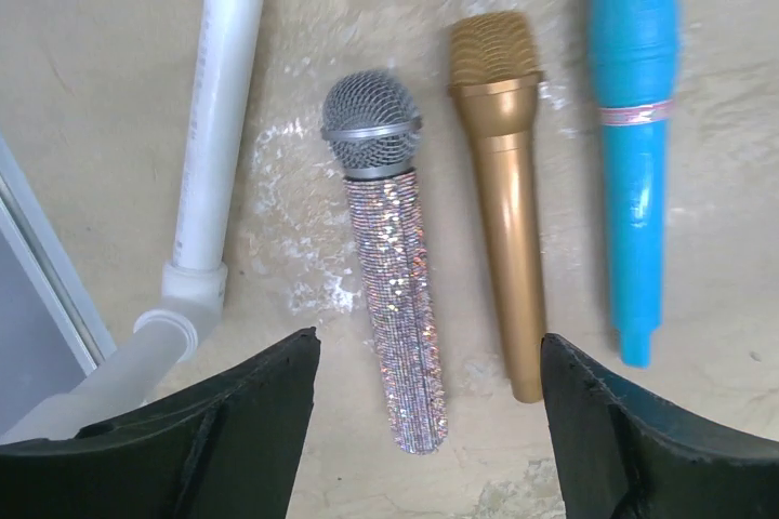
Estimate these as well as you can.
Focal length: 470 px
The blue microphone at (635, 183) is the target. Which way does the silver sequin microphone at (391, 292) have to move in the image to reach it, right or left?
right
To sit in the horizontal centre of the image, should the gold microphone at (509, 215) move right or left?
left
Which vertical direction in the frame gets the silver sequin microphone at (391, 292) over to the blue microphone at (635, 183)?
up
